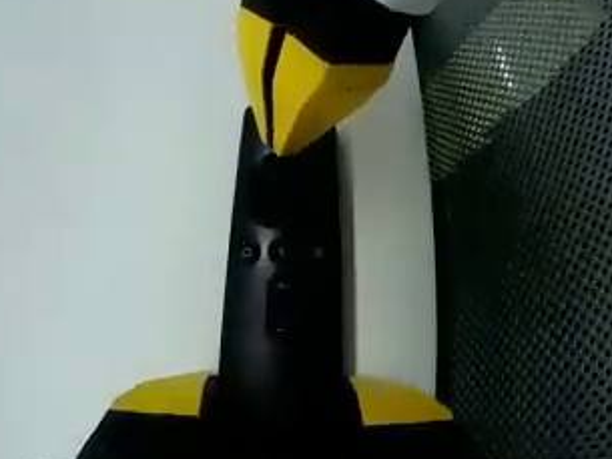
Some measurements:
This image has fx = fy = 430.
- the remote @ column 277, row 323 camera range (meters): 0.130
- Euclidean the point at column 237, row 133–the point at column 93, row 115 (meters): 0.072
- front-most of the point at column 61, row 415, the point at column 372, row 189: point at column 61, row 415
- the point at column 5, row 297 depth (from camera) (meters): 0.135
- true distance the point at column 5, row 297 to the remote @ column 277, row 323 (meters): 0.108
